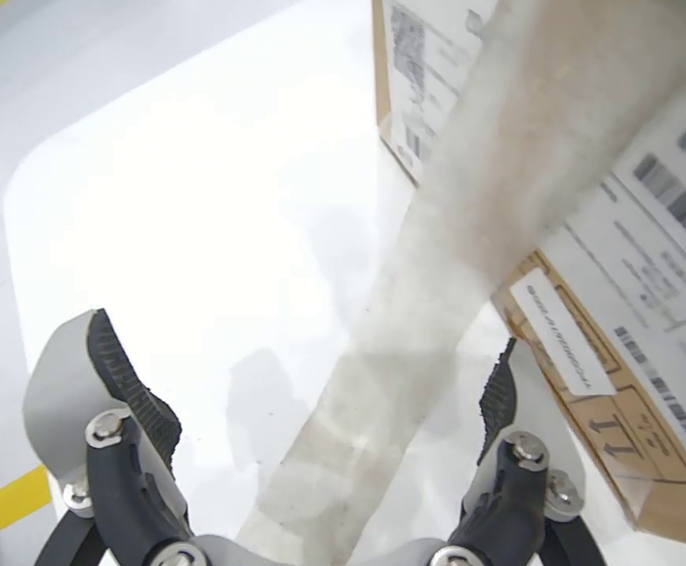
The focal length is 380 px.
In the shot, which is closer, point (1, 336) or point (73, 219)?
point (73, 219)

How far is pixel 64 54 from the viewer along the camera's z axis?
1457mm

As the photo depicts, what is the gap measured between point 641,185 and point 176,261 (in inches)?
8.20

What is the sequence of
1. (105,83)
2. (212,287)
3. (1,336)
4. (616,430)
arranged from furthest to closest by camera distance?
(105,83)
(1,336)
(212,287)
(616,430)

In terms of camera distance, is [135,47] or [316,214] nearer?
[316,214]

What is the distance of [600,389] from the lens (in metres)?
0.14

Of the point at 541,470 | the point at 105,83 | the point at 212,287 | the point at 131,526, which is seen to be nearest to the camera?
the point at 131,526

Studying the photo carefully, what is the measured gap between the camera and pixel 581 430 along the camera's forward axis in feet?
0.52

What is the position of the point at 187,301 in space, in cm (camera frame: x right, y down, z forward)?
(-8.6, 1.0, 20.5)

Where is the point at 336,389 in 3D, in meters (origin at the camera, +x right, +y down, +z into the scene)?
(-0.003, 0.051, 0.178)

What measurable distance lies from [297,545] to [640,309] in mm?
155

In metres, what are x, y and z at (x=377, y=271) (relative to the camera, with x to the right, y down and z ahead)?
(0.018, -0.006, 0.201)

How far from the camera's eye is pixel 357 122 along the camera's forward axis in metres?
0.24

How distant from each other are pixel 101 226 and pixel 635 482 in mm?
304

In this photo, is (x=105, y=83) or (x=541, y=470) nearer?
(x=541, y=470)

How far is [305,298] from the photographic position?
0.20 meters

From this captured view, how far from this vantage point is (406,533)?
0.15m

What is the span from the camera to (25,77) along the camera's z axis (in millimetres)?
1439

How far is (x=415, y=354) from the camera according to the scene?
177mm

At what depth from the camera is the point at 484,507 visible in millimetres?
75

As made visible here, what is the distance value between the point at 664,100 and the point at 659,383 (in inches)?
2.96

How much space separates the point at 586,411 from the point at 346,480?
10.3 cm

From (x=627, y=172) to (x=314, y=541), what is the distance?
171mm
